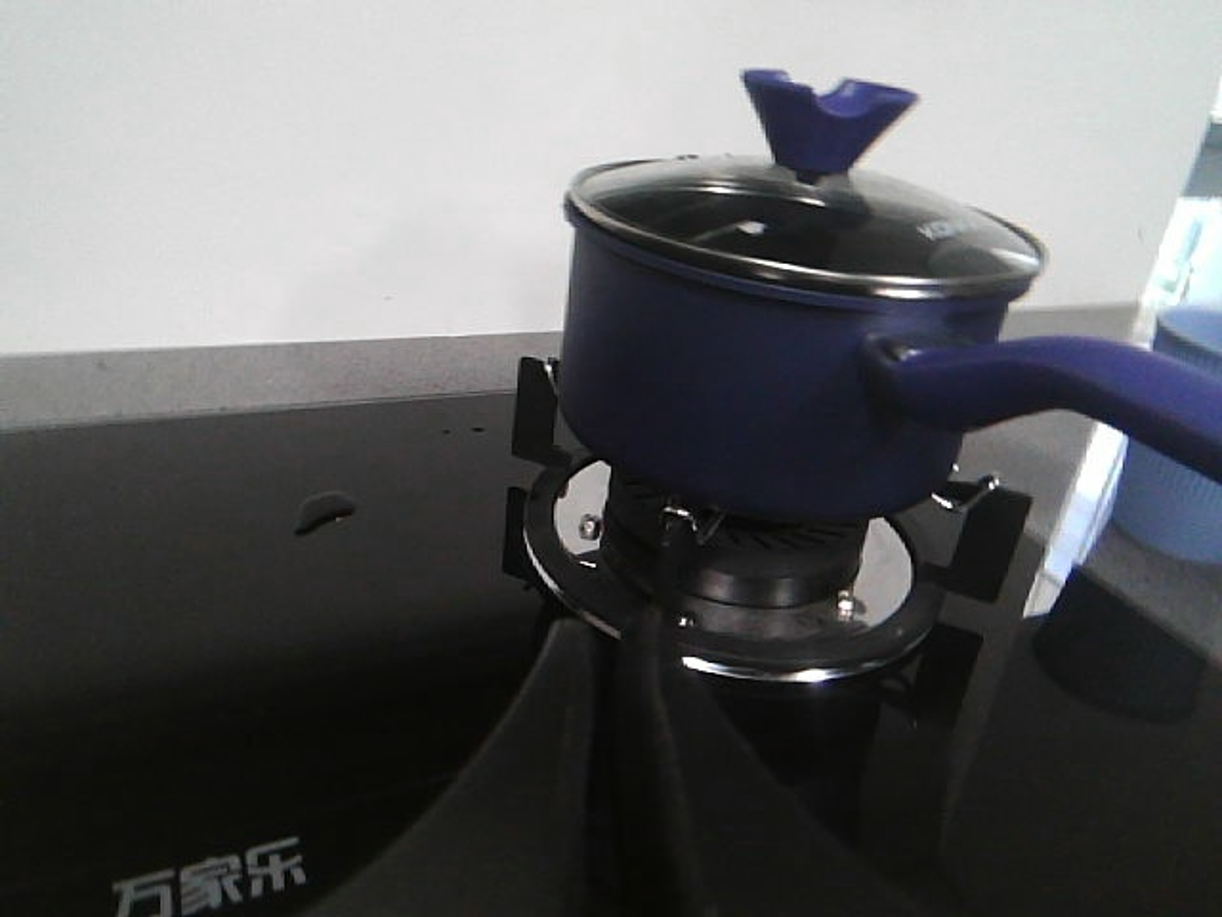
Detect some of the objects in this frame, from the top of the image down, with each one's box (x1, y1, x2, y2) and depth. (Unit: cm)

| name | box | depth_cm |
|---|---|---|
| blue pot with lid | [559, 71, 1222, 522] | 27.7 |
| blue plastic container | [1111, 308, 1222, 564] | 43.8 |

